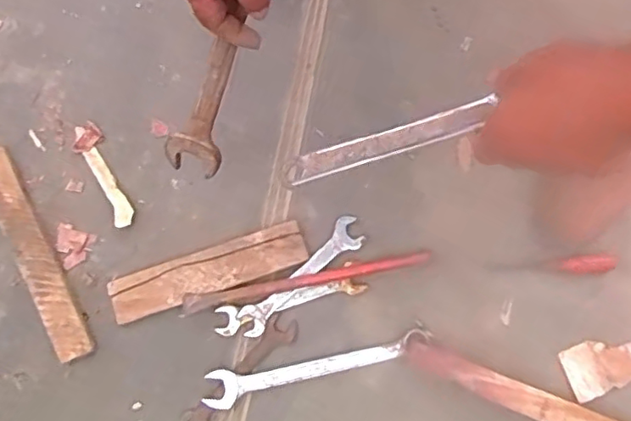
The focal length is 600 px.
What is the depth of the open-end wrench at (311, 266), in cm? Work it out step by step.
Edge pixels: (226, 336), (362, 236)
Actual span parallel to the image plane ≈ 19.1 cm
Span in the image = √((362 − 226)² + (336 − 236)²) = 169 px
Distance = focal length × actual span / span in the image = 600 × 19.1 / 169 = 67.8 cm
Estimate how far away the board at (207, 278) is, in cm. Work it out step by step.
Edge pixels: (111, 304), (304, 240)
Actual span parallel to the image plane ≈ 22.8 cm
Span in the image = √((304 − 111)² + (304 − 240)²) = 203 px
Distance = focal length × actual span / span in the image = 600 × 22.8 / 203 = 67.4 cm
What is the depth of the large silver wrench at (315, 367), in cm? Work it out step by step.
Edge pixels: (200, 400), (428, 331)
Actual span parallel to the image plane ≈ 25.8 cm
Span in the image = √((428 − 200)² + (400 − 331)²) = 238 px
Distance = focal length × actual span / span in the image = 600 × 25.8 / 238 = 65.0 cm
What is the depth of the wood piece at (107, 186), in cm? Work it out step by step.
Edge pixels: (92, 147), (128, 226)
Actual span parallel to the image plane ≈ 9.9 cm
Span in the image = √((128 − 92)² + (226 − 147)²) = 87 px
Distance = focal length × actual span / span in the image = 600 × 9.9 / 87 = 68.3 cm
